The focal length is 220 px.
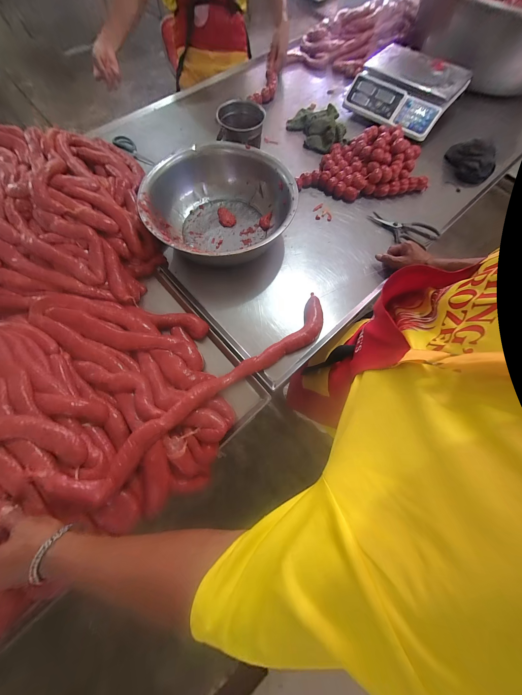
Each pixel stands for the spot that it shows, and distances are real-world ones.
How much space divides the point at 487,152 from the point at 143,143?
3.967 ft

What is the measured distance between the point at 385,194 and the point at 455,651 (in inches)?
35.51

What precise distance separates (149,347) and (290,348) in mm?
317

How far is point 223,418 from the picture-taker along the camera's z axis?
0.44m

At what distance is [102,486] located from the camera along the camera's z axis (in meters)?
0.37

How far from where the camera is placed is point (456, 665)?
0.11 m

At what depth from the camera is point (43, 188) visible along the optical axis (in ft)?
1.62

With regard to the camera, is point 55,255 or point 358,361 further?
point 55,255

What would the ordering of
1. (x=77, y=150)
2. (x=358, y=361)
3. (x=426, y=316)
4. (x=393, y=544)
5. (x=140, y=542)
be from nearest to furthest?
(x=393, y=544), (x=140, y=542), (x=426, y=316), (x=358, y=361), (x=77, y=150)

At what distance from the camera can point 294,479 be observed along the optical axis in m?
1.10

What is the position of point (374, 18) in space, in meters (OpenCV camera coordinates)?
(0.462, -1.339, 0.890)

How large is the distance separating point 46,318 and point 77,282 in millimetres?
99

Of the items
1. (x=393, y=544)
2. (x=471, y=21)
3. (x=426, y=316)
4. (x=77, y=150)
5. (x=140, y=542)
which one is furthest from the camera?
(x=471, y=21)

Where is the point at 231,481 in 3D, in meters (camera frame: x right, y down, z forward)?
(-0.142, 0.657, 1.070)

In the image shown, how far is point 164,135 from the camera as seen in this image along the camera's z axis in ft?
2.74

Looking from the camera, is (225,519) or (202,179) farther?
(225,519)

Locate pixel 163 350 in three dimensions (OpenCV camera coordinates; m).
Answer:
(-0.217, 0.006, 0.485)

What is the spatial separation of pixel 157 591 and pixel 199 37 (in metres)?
1.77

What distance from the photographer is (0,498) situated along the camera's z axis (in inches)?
13.34

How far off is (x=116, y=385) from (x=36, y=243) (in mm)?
385

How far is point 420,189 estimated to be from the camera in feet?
2.29

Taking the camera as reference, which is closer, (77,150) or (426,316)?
(426,316)

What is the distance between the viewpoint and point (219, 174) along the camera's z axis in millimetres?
630
